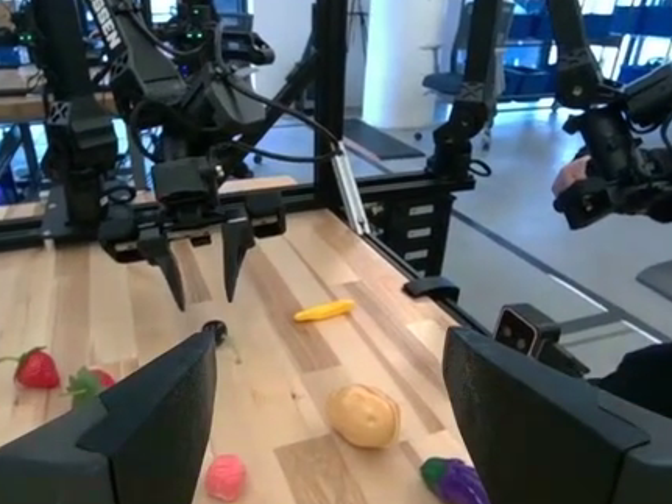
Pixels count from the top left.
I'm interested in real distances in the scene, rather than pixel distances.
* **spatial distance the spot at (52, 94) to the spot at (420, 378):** 55.9 cm
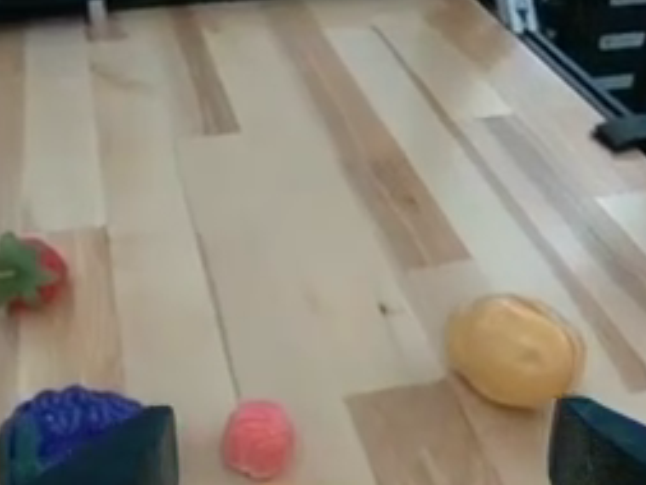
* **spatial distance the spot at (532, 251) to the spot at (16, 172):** 29.0 cm
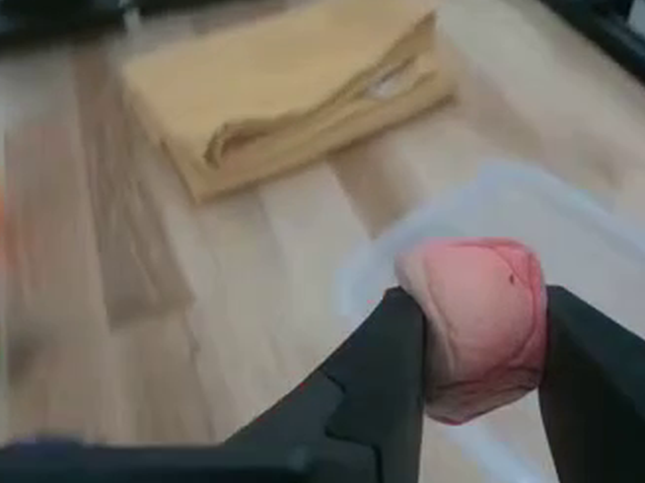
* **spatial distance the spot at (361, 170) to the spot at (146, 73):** 14.5 cm
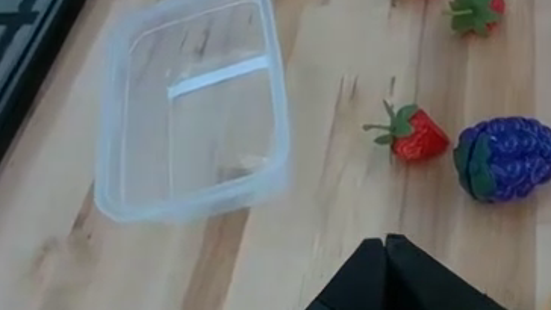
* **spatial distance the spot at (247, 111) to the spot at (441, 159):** 14.5 cm
